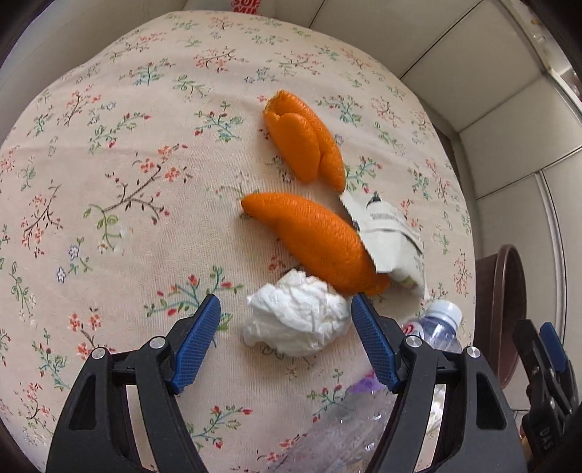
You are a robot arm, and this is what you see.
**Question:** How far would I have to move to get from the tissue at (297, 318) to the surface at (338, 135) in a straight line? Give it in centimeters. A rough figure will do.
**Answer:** 16

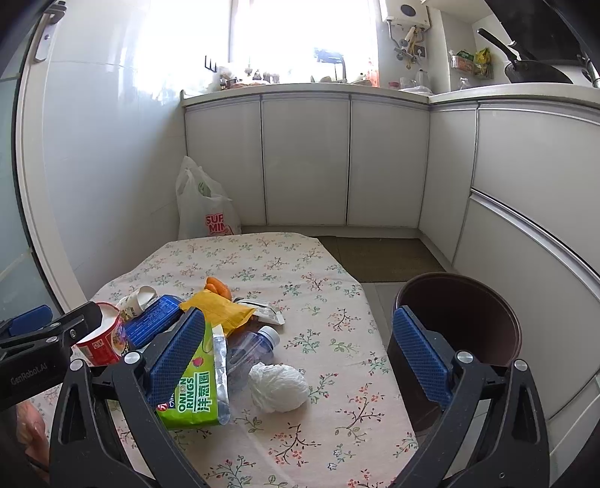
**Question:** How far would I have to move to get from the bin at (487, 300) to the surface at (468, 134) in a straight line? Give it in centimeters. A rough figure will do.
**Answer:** 63

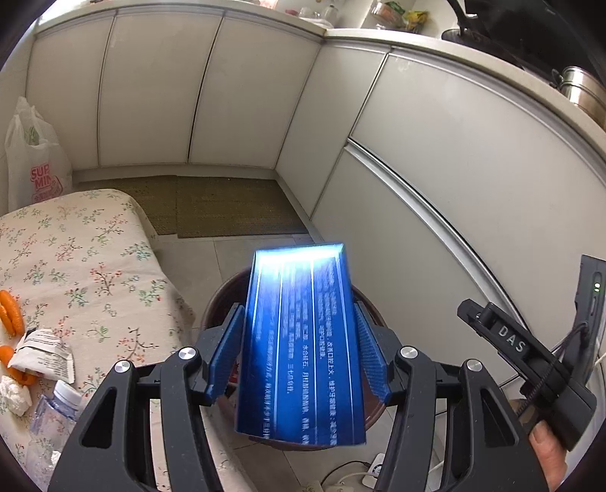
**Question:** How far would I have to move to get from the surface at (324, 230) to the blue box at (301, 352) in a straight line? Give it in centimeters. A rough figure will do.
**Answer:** 67

